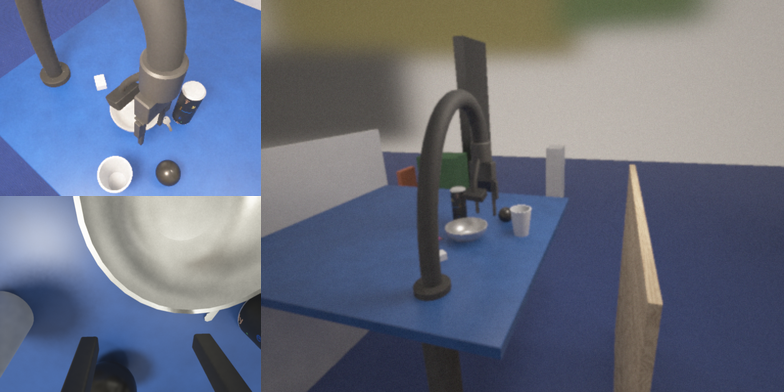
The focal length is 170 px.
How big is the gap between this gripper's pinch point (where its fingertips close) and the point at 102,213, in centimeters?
8.3

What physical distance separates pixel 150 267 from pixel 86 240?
0.06 metres

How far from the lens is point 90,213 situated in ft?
0.32

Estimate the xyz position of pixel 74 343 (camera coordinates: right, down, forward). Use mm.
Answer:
(-58, 51, 178)

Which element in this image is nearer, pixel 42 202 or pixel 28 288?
pixel 42 202

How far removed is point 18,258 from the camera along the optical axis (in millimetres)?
141

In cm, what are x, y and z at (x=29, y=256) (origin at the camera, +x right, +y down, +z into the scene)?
(-8.2, -3.0, 14.0)

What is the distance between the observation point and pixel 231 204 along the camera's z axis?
0.404 ft

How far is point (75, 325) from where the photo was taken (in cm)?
16.8

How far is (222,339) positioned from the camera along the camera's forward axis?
0.18 metres

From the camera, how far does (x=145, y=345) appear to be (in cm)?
18.0

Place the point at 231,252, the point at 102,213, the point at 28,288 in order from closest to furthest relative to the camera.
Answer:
the point at 102,213 < the point at 231,252 < the point at 28,288

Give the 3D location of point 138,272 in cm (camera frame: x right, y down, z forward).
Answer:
(0.6, -1.5, 12.4)

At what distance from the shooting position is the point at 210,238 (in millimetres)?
132

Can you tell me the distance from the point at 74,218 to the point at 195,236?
92 mm

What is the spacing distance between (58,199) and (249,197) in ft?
0.44

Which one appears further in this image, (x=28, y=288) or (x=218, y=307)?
(x=28, y=288)

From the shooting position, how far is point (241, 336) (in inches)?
7.01

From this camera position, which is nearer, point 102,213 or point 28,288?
point 102,213

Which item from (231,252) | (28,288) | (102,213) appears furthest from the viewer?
(28,288)

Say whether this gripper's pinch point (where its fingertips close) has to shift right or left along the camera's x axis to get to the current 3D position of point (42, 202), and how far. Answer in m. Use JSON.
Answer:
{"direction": "left", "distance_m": 0.072}

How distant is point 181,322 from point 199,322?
18mm

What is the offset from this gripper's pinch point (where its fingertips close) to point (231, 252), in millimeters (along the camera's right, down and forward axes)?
(65, -59, 23)

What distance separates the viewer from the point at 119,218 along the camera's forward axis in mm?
118

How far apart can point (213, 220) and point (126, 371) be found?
14.8 cm

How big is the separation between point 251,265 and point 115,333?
0.13 m
